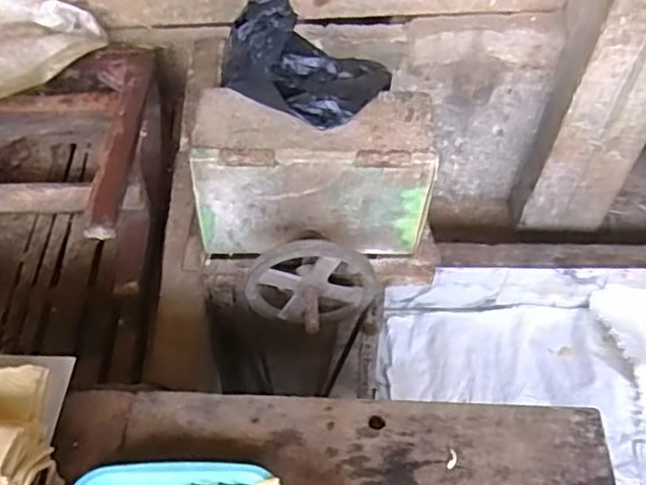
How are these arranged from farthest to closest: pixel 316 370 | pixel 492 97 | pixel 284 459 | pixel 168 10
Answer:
1. pixel 492 97
2. pixel 168 10
3. pixel 316 370
4. pixel 284 459

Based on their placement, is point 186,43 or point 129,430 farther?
point 186,43

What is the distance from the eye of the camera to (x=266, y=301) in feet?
3.447

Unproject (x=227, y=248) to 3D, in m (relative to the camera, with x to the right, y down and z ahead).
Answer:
(-0.156, 0.010, 1.084)

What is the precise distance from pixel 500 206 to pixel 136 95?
1.235 metres

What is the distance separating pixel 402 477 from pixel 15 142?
1.253m

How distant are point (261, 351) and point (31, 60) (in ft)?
2.508

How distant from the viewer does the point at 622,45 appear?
152.0 cm

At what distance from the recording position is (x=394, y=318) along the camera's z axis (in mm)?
1763

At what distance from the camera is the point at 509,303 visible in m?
1.786

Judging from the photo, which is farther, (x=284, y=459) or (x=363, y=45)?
(x=363, y=45)

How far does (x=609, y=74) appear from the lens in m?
1.577

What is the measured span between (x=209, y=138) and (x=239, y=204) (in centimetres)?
12.1

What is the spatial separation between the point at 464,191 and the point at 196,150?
1299 millimetres

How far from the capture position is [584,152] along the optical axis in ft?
5.753

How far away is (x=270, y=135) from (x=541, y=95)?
1117 millimetres

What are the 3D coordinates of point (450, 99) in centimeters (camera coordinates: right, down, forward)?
(34.0, -38.1, 179.2)

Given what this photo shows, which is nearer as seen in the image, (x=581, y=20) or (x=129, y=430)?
(x=129, y=430)

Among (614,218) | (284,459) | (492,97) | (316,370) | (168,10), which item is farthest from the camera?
(614,218)

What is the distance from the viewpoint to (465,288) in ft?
5.657

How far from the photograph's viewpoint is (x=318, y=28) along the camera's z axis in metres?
1.673

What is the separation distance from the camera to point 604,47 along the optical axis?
1536mm

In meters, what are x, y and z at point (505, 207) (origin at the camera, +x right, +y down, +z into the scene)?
(0.582, -0.110, 2.114)
